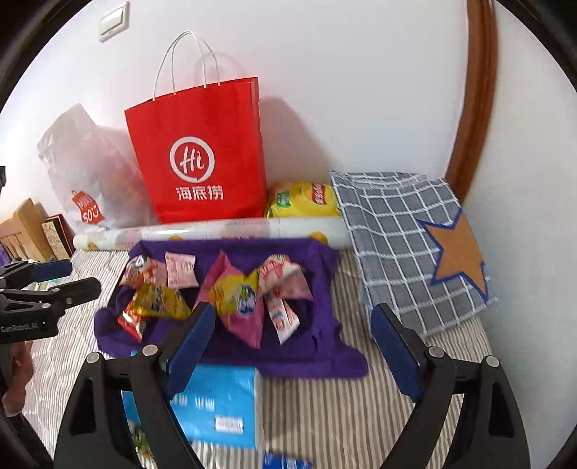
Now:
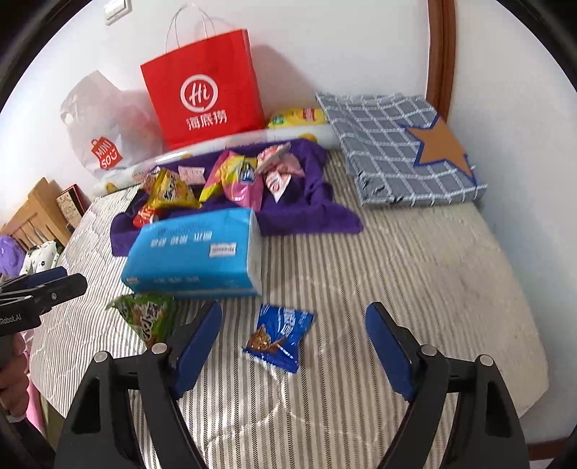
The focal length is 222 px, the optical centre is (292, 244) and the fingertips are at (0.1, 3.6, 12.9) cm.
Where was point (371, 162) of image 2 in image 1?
[388, 293]
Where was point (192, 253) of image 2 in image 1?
[196, 420]
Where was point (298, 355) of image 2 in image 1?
out of view
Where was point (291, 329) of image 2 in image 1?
out of view
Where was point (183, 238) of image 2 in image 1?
[183, 399]
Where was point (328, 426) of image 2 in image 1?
out of view
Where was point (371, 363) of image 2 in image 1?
out of view
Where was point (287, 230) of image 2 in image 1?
[290, 376]
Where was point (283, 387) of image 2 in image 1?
out of view
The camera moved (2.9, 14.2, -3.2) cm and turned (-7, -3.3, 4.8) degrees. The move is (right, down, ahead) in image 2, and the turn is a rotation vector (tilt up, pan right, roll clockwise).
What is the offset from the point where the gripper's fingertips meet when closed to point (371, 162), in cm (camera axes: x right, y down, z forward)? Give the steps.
Match in image 1: (388, 293)
Lens distortion: too large to triangulate
Depth by eye: about 29.7 cm
Right of the camera: about 11.6 cm
Down from the camera: about -12.1 cm
From the fingertips = (right, down, depth) - fingertips = (11.6, -12.1, 29.7) - (0.1, 3.6, 12.9) = (11.5, -15.7, 16.8) cm
Between the fingers? no
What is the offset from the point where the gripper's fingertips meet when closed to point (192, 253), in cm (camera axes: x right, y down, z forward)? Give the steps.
Match in image 1: (196, 420)
Lens distortion: too large to triangulate
Depth by eye: about 19.9 cm
Right of the camera: about -9.6 cm
Down from the camera: about 0.8 cm
From the fingertips = (right, down, depth) - fingertips = (-9.6, 0.8, 19.9) - (0.1, 3.6, 12.9) = (-9.7, -2.8, 7.0) cm
Between the fingers? no
